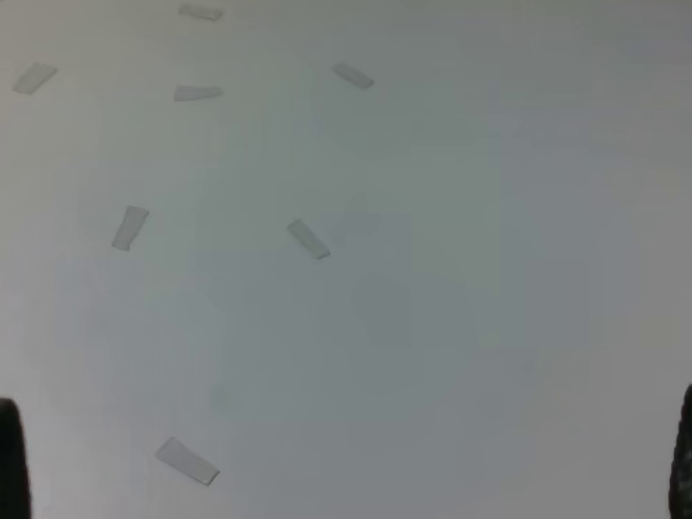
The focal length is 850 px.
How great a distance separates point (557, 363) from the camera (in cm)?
44.3

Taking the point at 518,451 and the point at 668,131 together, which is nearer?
the point at 518,451

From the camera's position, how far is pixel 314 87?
57.1cm

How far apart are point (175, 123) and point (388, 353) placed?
216 millimetres

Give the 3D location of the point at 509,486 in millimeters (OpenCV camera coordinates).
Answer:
(76, 105, 400)

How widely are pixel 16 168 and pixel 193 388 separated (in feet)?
0.637

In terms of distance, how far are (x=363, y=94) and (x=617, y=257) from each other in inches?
7.73

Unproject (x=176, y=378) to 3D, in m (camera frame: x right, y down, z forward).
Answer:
(-0.085, 0.060, 0.428)

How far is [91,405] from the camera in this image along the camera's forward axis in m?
0.417

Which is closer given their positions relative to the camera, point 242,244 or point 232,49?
point 242,244

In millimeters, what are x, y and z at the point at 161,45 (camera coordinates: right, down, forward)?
(-130, -151, 593)

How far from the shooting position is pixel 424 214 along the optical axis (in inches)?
19.82

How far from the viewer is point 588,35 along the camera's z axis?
61.5 centimetres

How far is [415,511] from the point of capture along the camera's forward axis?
390mm

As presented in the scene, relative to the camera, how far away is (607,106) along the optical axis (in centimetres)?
56.8

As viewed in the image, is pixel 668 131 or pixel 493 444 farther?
pixel 668 131

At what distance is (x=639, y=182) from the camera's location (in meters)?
0.526

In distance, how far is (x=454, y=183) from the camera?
520mm

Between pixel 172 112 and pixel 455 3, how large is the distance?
23.4cm

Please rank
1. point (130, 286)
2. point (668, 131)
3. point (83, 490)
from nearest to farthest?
point (83, 490) < point (130, 286) < point (668, 131)

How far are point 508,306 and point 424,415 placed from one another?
0.273 ft

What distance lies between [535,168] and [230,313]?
0.213 meters

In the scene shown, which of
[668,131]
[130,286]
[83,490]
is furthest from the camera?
[668,131]
